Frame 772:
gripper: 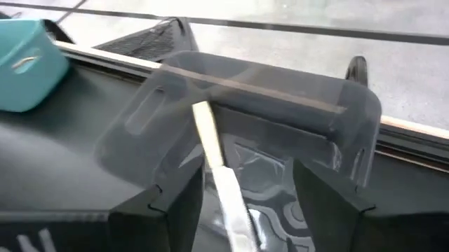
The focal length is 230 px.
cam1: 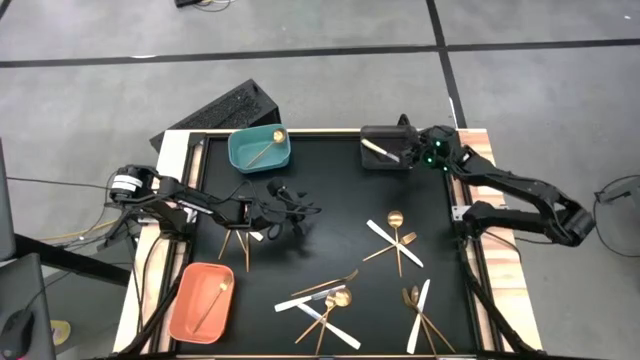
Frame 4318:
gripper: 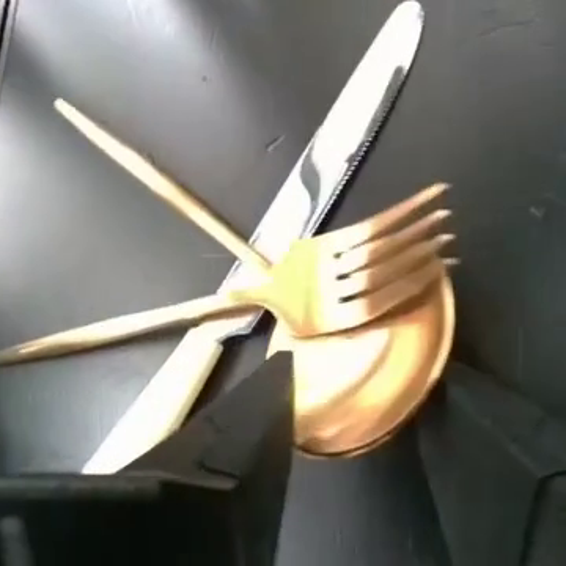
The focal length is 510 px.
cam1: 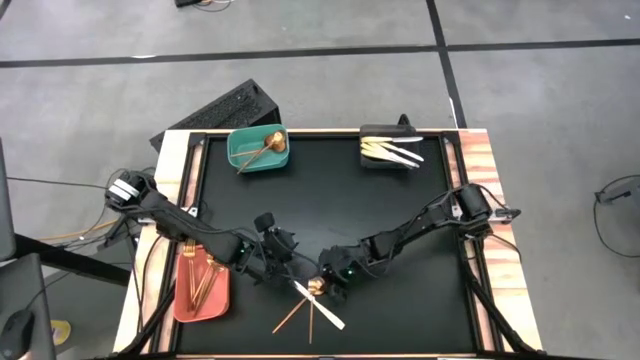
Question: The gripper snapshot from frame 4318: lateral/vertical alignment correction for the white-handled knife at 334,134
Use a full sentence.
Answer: The planar move that aligns the end effector with the white-handled knife at 334,134 is 0.4cm left and 4.5cm up.

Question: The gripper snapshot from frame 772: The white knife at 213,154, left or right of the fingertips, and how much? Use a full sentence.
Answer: To be in line with the white knife at 213,154, the fingertips should slide 2.6cm left.

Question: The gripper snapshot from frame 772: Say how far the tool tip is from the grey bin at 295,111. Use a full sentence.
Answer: The straight-line distance between the gripper tips and the grey bin at 295,111 is 14.9cm.

